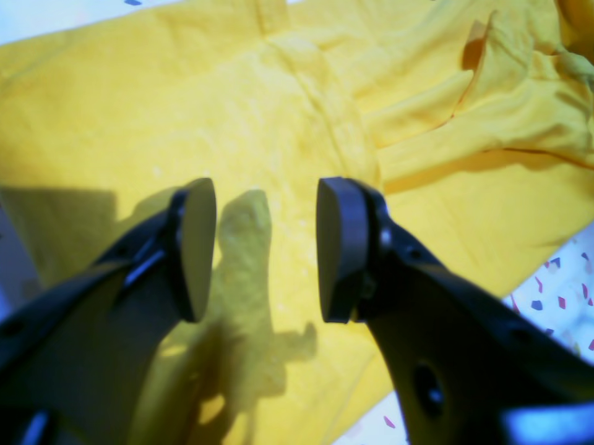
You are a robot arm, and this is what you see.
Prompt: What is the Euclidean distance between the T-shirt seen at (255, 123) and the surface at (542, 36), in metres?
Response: About 0.273 metres.

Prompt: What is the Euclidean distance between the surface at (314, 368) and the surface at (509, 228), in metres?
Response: About 0.164 metres.

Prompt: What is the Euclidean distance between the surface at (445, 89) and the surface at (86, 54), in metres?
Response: About 0.214 metres.

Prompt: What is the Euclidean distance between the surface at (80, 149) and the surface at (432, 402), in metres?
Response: About 0.164 metres.

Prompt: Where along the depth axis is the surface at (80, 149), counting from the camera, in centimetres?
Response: Maybe 14.6 centimetres.

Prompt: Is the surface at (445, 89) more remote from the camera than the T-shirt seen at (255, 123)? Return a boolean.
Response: True

